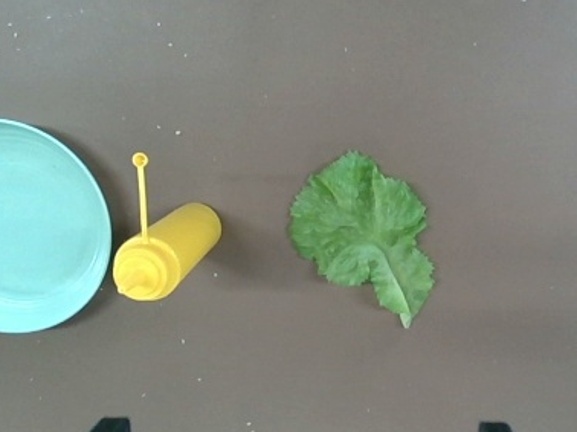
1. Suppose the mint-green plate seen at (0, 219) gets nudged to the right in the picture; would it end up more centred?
Yes.
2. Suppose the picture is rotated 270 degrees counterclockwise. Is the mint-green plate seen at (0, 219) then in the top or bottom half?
Top.
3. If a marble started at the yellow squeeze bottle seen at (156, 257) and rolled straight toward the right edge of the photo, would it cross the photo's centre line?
Yes.
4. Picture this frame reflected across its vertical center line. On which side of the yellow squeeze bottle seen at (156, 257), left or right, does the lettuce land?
Left.
